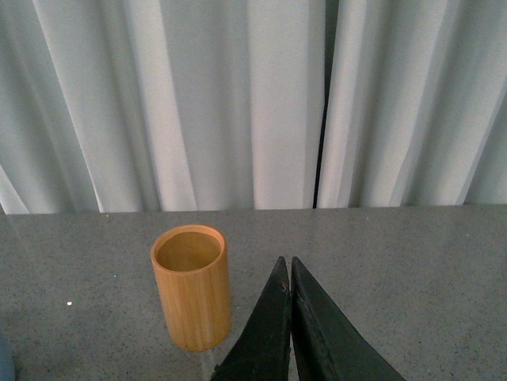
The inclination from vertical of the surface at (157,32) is 3 deg.
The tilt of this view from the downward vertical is 60 deg.
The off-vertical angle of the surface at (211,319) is 1 deg.
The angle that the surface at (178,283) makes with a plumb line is 1 deg.
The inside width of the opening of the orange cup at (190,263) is 76 mm.
